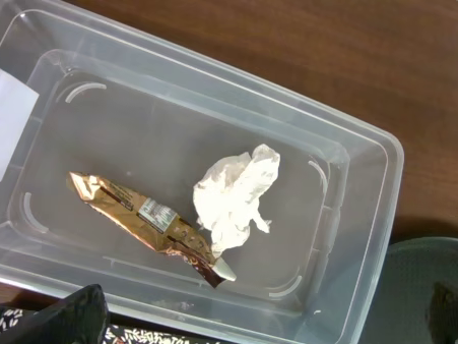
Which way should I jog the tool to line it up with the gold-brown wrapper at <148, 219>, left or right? left
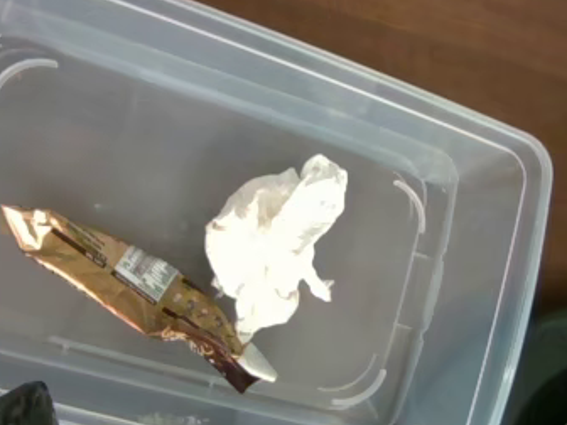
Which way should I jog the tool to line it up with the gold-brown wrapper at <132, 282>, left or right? left
